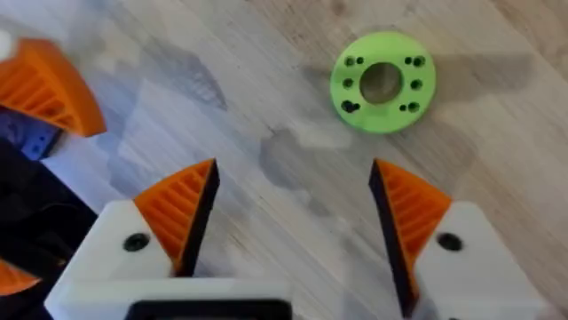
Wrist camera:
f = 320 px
What would you say the width of the green disc near column 383, row 116 is (inches)? I'd say 3.5 inches.
